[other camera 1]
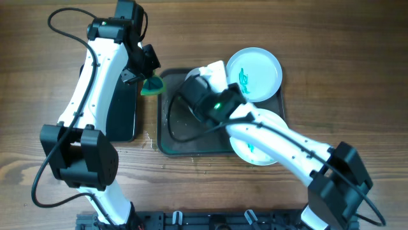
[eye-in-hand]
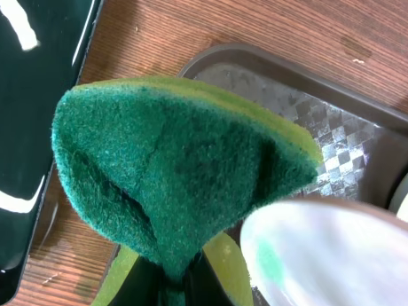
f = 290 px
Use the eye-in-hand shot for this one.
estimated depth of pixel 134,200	7.2 cm.
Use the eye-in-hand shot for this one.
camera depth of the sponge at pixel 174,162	6.7 cm.
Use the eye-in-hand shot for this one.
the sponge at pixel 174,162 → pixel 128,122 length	1.4 cm.
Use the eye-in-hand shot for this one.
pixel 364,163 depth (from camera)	28.8 cm.
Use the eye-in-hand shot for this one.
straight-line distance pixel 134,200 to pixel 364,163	27.5 cm.
